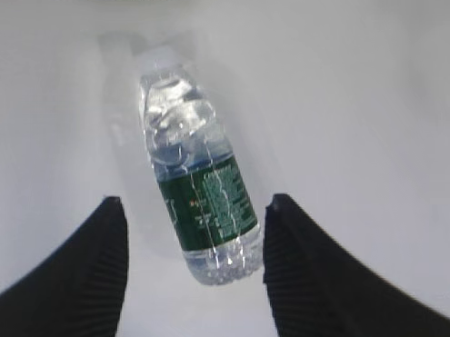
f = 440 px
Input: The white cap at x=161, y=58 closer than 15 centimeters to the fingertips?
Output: no
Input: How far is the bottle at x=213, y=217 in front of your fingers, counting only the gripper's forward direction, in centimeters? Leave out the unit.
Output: 15.0
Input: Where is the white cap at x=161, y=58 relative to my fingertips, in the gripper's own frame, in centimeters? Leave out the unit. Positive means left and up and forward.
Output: 2.0, -2.5, 21.7
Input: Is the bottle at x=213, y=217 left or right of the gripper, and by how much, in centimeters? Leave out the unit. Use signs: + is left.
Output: -1.5
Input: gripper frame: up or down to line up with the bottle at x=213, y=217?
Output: down
